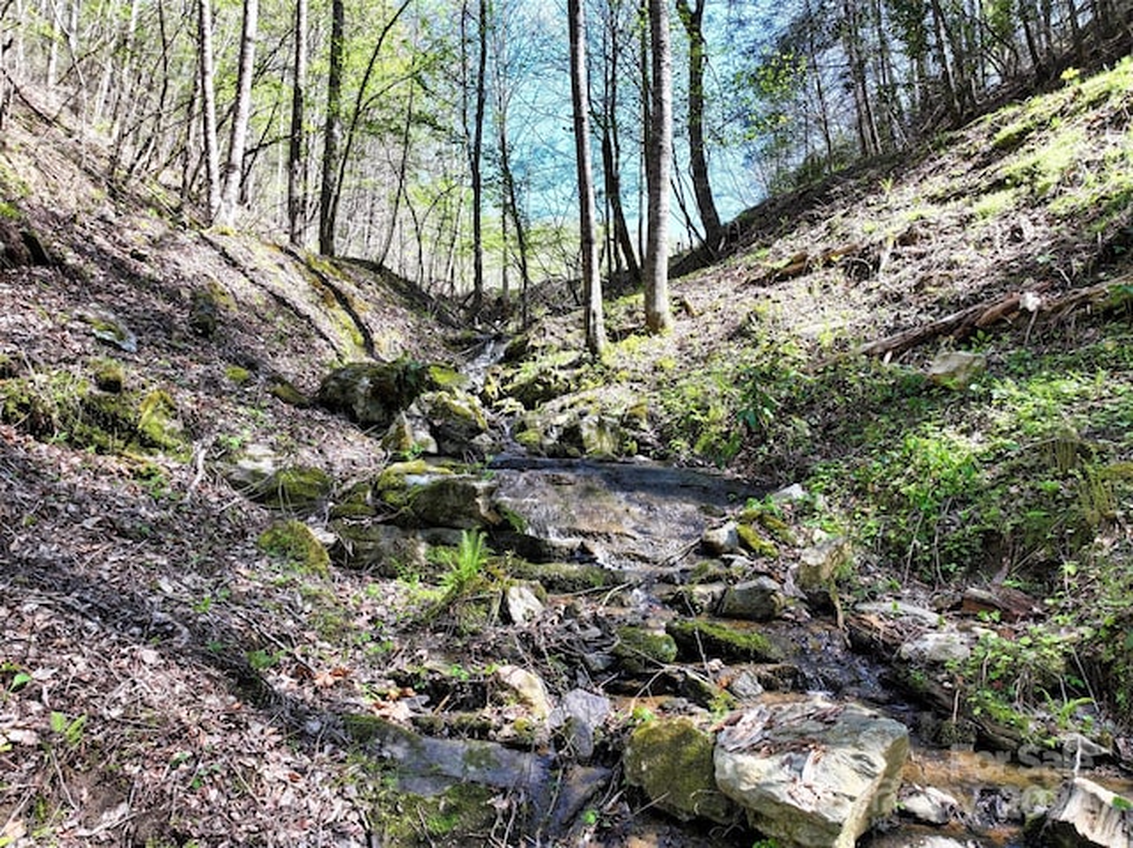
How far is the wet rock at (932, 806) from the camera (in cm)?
292.0
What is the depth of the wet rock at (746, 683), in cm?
401.2
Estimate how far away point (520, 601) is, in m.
4.803
